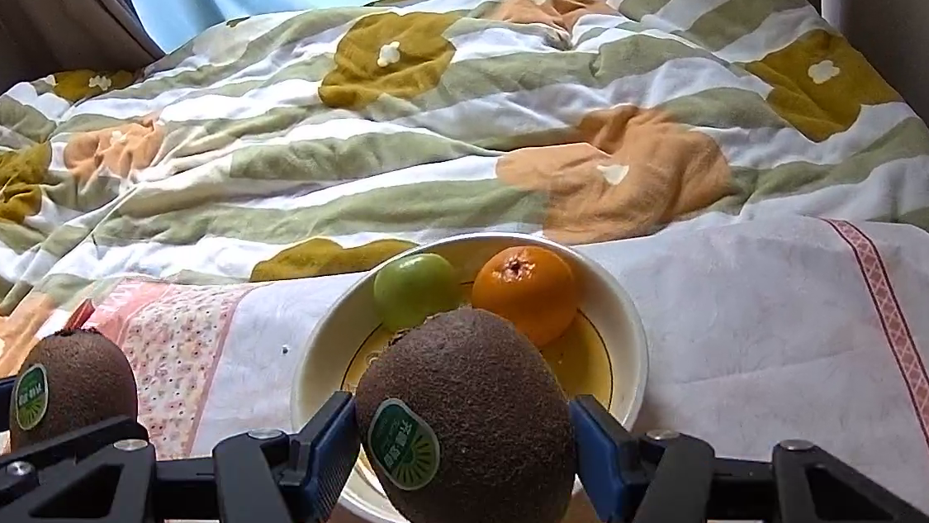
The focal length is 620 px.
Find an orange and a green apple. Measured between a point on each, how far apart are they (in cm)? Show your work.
Orange: pixel (523, 294), depth ~ 34.0 cm
Green apple: pixel (414, 290), depth ~ 36.6 cm
Difference in the image plane ~ 6.2 cm
Depth difference = 36.6 - 34.0 = 2.6 cm
Straight-line distance = sqrt(difference in the image plane**2 + depth difference**2) = sqrt(6.2**2 + 2.6**2) = 6.7 cm
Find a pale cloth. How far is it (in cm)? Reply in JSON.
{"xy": [780, 330], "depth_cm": 33.6}
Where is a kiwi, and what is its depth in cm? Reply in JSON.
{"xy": [467, 426], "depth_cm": 11.8}
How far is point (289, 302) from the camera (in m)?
0.455
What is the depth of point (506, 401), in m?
0.121
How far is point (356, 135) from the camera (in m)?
0.906
